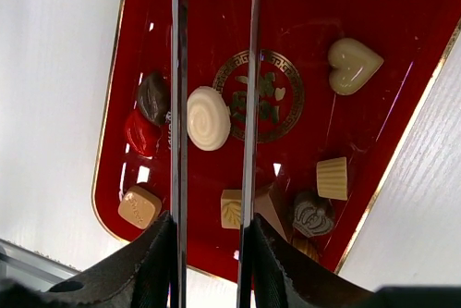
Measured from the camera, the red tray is 19.0 centimetres away.
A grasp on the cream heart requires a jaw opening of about 2.6 centimetres.
